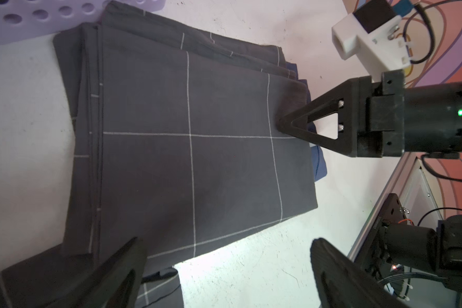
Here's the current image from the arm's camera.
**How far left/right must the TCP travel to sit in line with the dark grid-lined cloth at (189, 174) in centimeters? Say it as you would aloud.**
left: three centimetres

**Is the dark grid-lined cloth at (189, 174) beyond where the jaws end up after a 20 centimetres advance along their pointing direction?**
nope

